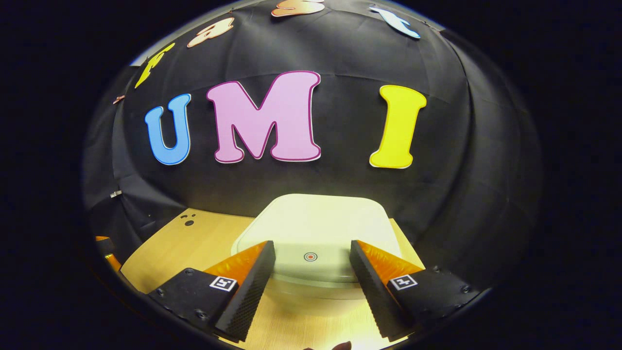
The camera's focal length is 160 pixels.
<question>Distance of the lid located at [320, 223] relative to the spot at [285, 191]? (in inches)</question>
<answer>13.0 inches</answer>
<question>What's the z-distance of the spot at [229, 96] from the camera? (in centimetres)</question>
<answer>34.4 centimetres</answer>
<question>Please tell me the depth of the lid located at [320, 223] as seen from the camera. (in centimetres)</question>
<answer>20.7 centimetres</answer>
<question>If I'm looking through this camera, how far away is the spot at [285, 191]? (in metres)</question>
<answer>0.519 metres</answer>
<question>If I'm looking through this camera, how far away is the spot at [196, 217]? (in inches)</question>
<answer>23.7 inches</answer>
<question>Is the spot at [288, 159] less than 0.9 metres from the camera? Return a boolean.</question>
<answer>True</answer>
